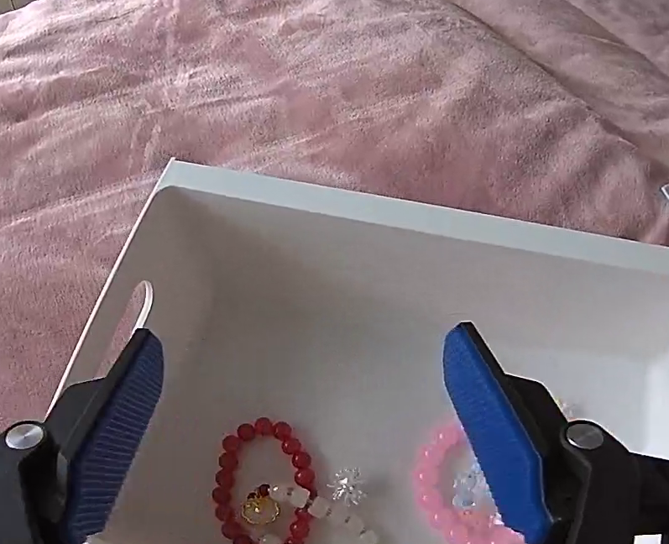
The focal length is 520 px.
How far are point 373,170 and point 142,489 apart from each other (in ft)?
0.776

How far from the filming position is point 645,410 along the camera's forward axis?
258 mm

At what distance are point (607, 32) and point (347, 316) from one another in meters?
0.491

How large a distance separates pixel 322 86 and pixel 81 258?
212 millimetres

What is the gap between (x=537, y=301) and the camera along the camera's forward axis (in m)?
0.235

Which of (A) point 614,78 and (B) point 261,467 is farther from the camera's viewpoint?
(A) point 614,78

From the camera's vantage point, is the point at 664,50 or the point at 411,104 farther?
the point at 664,50

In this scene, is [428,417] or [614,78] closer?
[428,417]

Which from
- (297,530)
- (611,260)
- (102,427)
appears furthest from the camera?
(297,530)

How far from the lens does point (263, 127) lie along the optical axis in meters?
0.363

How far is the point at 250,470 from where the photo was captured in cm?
25.4

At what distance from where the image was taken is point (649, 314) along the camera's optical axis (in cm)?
22.2

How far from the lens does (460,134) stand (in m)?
0.319

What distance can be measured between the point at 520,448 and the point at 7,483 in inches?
3.27

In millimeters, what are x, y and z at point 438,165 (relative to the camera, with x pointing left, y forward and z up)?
(-66, 315, 65)

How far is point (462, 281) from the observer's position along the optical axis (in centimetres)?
23.5

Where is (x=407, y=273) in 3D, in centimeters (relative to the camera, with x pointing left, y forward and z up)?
(-3.4, 24.2, -0.1)

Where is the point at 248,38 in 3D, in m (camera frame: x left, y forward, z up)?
(0.072, 0.399, 0.196)

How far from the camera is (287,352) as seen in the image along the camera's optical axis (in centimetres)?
28.9

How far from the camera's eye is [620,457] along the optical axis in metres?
0.073

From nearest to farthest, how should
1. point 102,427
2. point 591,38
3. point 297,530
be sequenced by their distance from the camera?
point 102,427 < point 297,530 < point 591,38

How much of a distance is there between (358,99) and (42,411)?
11.49 inches

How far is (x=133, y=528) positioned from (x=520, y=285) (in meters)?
0.225
